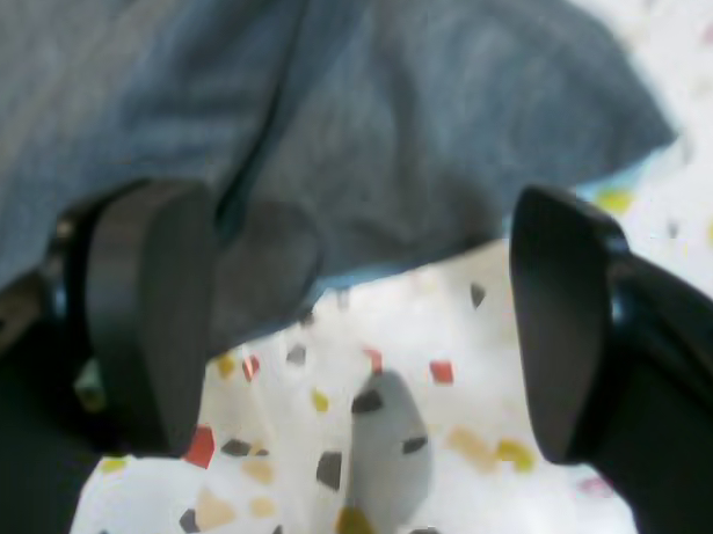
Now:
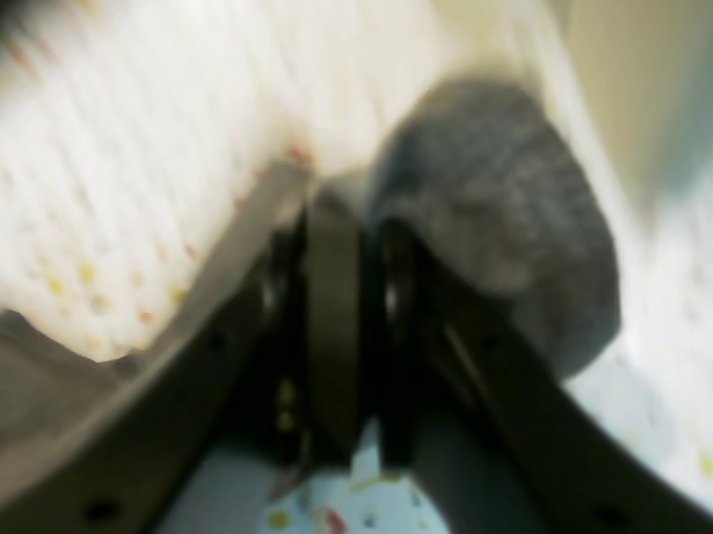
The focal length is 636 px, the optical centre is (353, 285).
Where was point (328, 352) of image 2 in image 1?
moved
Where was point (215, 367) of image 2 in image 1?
on the gripper
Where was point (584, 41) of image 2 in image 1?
out of view
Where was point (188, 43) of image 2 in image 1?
out of view
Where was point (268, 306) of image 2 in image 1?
on the gripper
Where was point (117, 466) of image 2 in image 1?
on the gripper
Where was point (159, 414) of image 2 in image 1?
on the gripper
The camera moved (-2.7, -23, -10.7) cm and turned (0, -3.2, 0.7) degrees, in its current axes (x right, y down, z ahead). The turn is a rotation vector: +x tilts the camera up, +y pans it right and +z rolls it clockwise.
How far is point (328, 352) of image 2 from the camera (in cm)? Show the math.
Match in image 1: it moved, so can't triangulate
Estimated depth: about 9.4 cm
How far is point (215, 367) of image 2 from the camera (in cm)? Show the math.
Match in image 1: it moves with the camera, so can't triangulate
Estimated depth: about 7.9 cm
